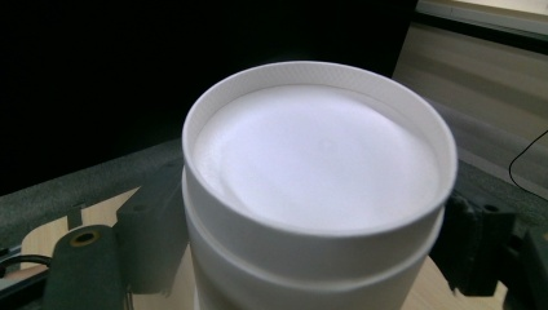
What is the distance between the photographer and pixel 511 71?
1.224 meters

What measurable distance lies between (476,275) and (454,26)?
1.234 meters

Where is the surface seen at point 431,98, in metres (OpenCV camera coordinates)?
(0.884, -0.314, 1.568)

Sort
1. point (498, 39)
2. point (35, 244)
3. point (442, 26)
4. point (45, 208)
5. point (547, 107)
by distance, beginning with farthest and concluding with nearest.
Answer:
point (45, 208) → point (547, 107) → point (442, 26) → point (498, 39) → point (35, 244)

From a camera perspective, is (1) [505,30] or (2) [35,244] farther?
(1) [505,30]

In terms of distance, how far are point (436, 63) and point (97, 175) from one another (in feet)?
6.125

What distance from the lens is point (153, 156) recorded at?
4.783ft

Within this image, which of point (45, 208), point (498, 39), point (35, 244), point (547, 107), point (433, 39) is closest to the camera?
point (35, 244)

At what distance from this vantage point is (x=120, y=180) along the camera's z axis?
1397 millimetres

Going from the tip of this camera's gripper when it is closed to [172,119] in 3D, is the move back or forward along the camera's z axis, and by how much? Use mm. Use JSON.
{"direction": "forward", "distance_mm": 1030}

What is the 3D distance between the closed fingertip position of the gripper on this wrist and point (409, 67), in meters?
1.770

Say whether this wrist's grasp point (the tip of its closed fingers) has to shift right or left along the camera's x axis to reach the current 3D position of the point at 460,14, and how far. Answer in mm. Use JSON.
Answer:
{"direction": "right", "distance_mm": 792}

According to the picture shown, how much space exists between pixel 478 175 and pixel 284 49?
1169mm

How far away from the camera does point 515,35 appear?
88.1cm

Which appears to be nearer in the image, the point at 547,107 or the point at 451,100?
the point at 547,107

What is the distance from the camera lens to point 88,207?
49.0 centimetres

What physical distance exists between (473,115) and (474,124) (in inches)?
1.95

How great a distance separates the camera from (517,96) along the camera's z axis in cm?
123.3

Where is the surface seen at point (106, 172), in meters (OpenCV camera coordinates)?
(-0.862, 0.092, 1.444)

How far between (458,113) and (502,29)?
0.609 metres

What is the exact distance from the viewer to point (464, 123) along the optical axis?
4.805 feet

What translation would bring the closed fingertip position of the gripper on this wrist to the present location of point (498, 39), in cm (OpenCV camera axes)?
(73.3, -38.8, 80.8)

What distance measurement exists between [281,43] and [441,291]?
3.249 ft

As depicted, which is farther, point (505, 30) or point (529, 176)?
point (529, 176)

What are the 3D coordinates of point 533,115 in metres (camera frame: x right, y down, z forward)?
(1.126, -0.169, 1.210)

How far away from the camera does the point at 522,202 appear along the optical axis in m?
1.287

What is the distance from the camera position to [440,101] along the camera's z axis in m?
1.532
